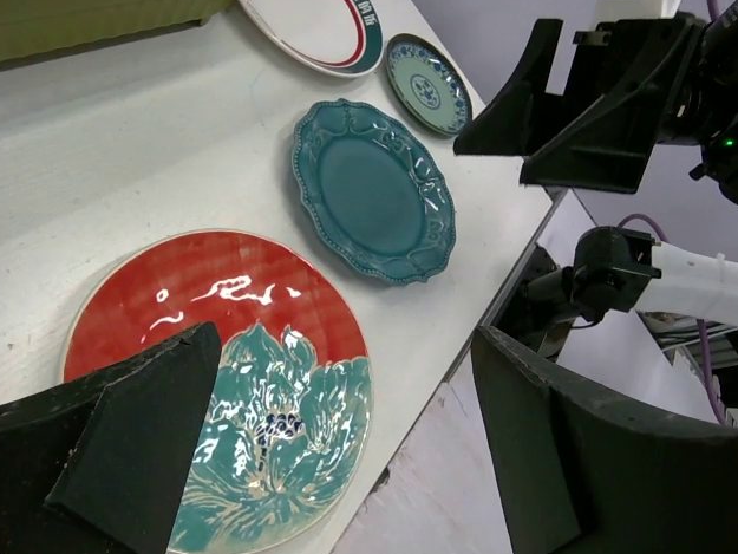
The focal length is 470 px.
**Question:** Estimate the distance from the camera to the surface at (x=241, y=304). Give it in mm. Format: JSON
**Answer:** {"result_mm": 344}

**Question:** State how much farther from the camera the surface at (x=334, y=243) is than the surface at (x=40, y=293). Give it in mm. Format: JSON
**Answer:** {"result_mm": 129}

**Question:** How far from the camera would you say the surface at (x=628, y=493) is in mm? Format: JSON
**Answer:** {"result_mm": 62}

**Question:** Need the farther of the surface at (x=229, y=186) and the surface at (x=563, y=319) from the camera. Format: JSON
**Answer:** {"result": "surface at (x=563, y=319)"}

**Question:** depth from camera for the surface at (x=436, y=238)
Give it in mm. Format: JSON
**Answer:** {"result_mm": 499}

